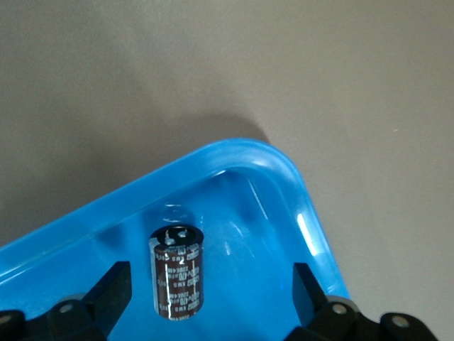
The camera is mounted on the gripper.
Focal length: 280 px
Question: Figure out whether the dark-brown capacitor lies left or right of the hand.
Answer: left

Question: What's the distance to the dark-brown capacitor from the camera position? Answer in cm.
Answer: 15

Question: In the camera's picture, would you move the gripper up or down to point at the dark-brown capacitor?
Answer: up

